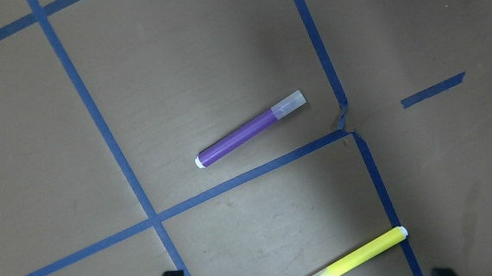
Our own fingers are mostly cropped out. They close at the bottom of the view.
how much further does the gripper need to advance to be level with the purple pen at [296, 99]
26.2 centimetres

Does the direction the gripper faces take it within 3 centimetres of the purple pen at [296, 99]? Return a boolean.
false

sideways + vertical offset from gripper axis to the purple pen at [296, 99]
0.6 centimetres right, 6.3 centimetres up

